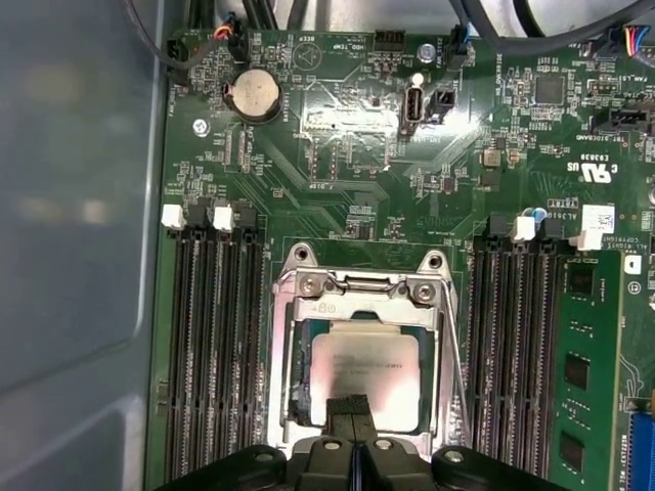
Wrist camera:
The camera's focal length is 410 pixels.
- How much distance separates the camera from the seated cpu near (x=363, y=368) (mm)?
- 162 mm
- Find the distance between the cpu cover near (x=357, y=297) and the camera. (Unit: mm)
- 164 mm
- Given the spot at (x=177, y=217) and the spot at (x=403, y=26), return the one farther from the camera.
- The spot at (x=403, y=26)
